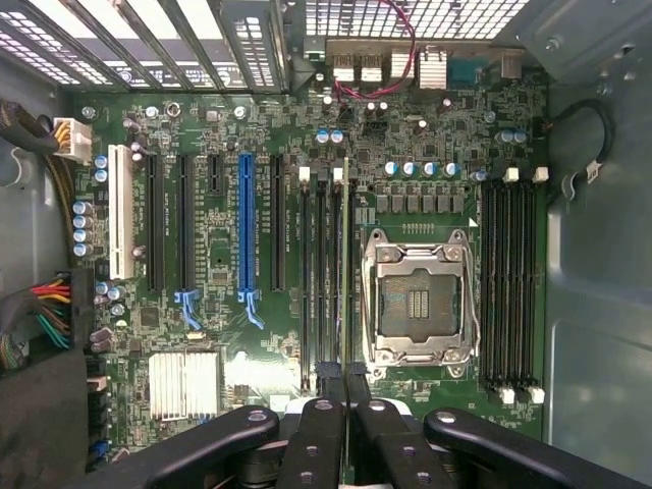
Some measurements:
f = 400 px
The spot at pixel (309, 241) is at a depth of 27.4 centimeters.
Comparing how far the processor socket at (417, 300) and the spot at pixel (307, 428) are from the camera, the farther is the processor socket at (417, 300).
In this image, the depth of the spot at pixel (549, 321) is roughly 28.0 centimeters.
